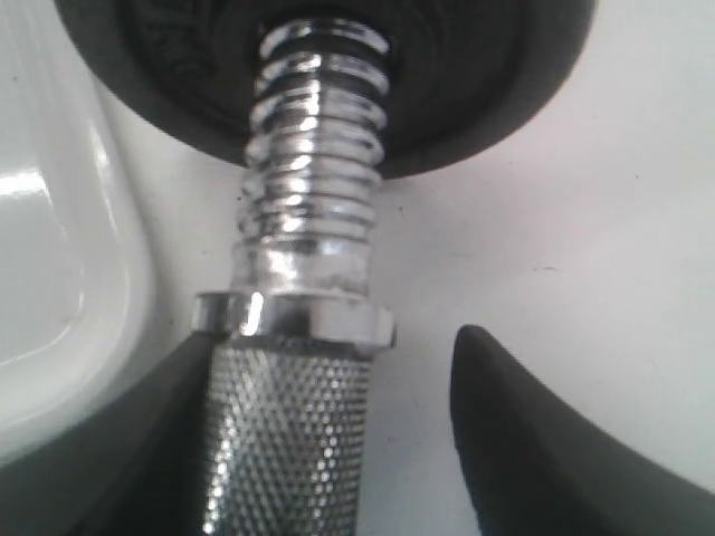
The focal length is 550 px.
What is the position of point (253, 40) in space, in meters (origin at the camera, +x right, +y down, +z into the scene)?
(-0.017, -0.034, 0.093)

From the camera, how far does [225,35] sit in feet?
0.300

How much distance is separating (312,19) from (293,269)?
1.54 inches

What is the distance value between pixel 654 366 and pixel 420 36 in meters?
0.106

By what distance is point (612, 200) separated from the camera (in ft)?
0.509

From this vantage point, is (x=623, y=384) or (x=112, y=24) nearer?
(x=112, y=24)

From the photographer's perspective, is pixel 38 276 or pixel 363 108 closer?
pixel 363 108

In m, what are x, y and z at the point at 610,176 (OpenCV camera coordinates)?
(0.072, -0.019, 0.157)

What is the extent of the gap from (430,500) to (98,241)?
0.102m

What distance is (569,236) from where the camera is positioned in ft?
0.495

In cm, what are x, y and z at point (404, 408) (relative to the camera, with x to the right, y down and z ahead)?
(1.2, 4.0, 13.4)

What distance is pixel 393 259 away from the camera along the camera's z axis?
144 millimetres

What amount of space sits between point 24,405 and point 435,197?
0.112 metres

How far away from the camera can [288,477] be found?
0.077m

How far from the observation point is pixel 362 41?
0.089 meters

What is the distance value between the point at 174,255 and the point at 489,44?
9.1cm

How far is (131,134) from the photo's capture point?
0.149 metres

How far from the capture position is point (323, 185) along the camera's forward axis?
8.7cm

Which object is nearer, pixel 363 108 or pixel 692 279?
pixel 363 108

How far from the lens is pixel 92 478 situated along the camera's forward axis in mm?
68

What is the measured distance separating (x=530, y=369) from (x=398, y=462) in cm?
4.0
